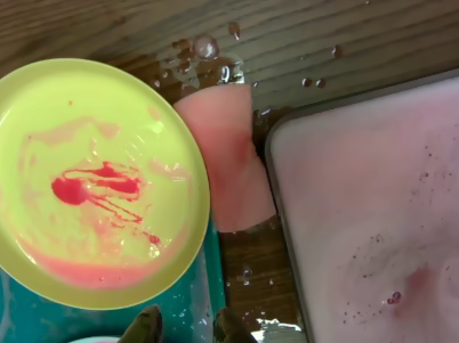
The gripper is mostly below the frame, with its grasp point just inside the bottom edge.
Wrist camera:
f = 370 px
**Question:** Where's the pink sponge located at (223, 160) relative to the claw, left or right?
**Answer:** Right.

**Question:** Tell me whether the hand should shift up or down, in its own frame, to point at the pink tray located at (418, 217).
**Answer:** Down.

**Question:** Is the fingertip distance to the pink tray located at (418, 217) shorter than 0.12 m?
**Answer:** No.

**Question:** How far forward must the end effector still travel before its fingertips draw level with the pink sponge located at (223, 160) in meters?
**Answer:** 0.162 m.

